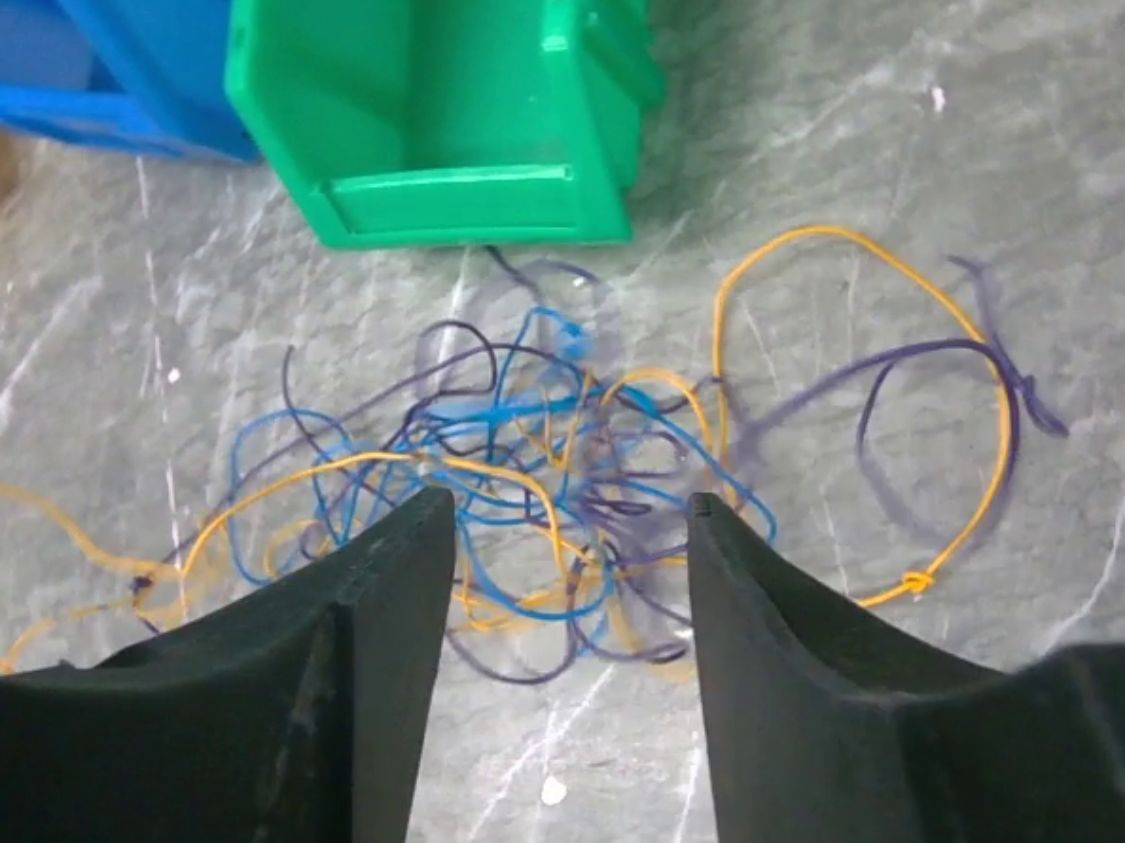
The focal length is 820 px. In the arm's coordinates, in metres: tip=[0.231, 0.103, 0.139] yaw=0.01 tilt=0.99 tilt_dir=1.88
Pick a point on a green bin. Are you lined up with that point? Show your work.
Green bin: pixel (446, 82)
Going straight down, the gripper lands at: (748, 477)
Gap right in the picture ≈ -0.114 m
Gap up in the picture ≈ 0.151 m
Picture right, in the arm's axes = (cos(yaw), sin(yaw)) = (cos(0.01), sin(0.01)) = (1.000, 0.010)
Picture up, in the arm's axes = (-sin(yaw), cos(yaw)) = (-0.010, 1.000)
Move = gap right × picture right + gap up × picture up = -0.114 × (1.000, 0.010) + 0.151 × (-0.010, 1.000) = (-0.116, 0.150) m
Target = tip + move = (0.231, 0.103) + (-0.116, 0.150) = (0.115, 0.253) m
Length of the move = √((-0.116)² + 0.150²) = 0.190 m
Lined up (within 0.02 m)? 0.190 ≥ 0.02, so no
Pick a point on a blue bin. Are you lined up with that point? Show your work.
Blue bin: pixel (55, 44)
Going straight down, the gripper lands at: (748, 477)
Gap right in the picture ≈ -0.313 m
Gap up in the picture ≈ 0.196 m
Picture right, in the arm's axes = (cos(yaw), sin(yaw)) = (cos(0.01), sin(0.01)) = (1.000, 0.010)
Picture up, in the arm's axes = (-sin(yaw), cos(yaw)) = (-0.010, 1.000)
Move = gap right × picture right + gap up × picture up = -0.313 × (1.000, 0.010) + 0.196 × (-0.010, 1.000) = (-0.315, 0.193) m
Target = tip + move = (0.231, 0.103) + (-0.315, 0.193) = (-0.084, 0.296) m
Length of the move = √((-0.315)² + 0.193²) = 0.369 m
Lined up (within 0.02 m)? 0.369 ≥ 0.02, so no
